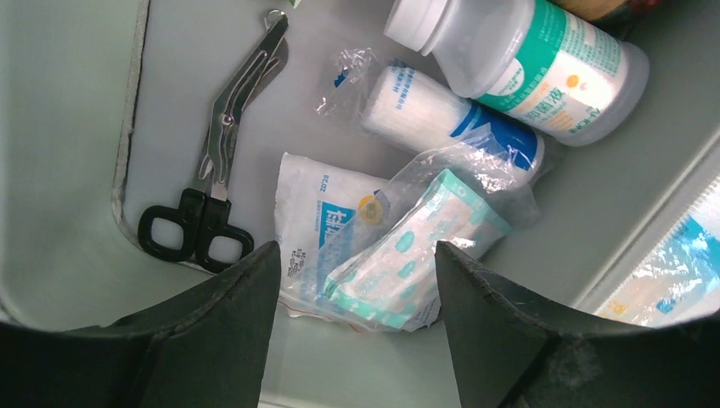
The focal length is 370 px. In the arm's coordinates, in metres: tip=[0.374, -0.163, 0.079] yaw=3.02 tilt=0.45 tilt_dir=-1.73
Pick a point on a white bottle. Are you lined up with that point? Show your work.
White bottle: at (525, 59)
Where the gripper would land: (357, 207)
Error right in the image: about 0.062 m
Error up in the image: about 0.071 m
Image right, in the arm's axes = (cos(yaw), sin(yaw)) = (cos(3.02), sin(3.02)) = (-0.993, 0.121)
Image up, in the arm's axes = (-sin(yaw), cos(yaw)) = (-0.121, -0.993)
Move = error right * image right + error up * image up = 0.062 * (-0.993, 0.121) + 0.071 * (-0.121, -0.993) = (-0.070, -0.063) m
Goal = tip + move = (0.374, -0.163) + (-0.070, -0.063) = (0.304, -0.226) m
Distance to move = sqrt((-0.070)^2 + (-0.063)^2) = 0.094 m
Lined up (within 0.02 m)? 0.094 >= 0.02, so no
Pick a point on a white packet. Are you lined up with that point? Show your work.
White packet: at (323, 193)
Where the gripper would land: (357, 207)
Error right in the image: about -0.017 m
Error up in the image: about 0.008 m
Image right, in the arm's axes = (cos(yaw), sin(yaw)) = (cos(3.02), sin(3.02)) = (-0.993, 0.121)
Image up, in the arm's axes = (-sin(yaw), cos(yaw)) = (-0.121, -0.993)
Move = error right * image right + error up * image up = -0.017 * (-0.993, 0.121) + 0.008 * (-0.121, -0.993) = (0.016, -0.010) m
Goal = tip + move = (0.374, -0.163) + (0.016, -0.010) = (0.390, -0.173) m
Distance to move = sqrt(0.016^2 + (-0.010)^2) = 0.019 m
Lined up (within 0.02 m)? 0.019 < 0.02, so yes
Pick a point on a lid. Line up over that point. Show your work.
Lid: at (408, 36)
Where the gripper would land: (357, 207)
Error right in the image: about 0.021 m
Error up in the image: about 0.079 m
Image right, in the arm's axes = (cos(yaw), sin(yaw)) = (cos(3.02), sin(3.02)) = (-0.993, 0.121)
Image up, in the arm's axes = (-sin(yaw), cos(yaw)) = (-0.121, -0.993)
Move = error right * image right + error up * image up = 0.021 * (-0.993, 0.121) + 0.079 * (-0.121, -0.993) = (-0.030, -0.076) m
Goal = tip + move = (0.374, -0.163) + (-0.030, -0.076) = (0.344, -0.239) m
Distance to move = sqrt((-0.030)^2 + (-0.076)^2) = 0.082 m
Lined up already (within 0.02 m)? 0.082 >= 0.02, so no
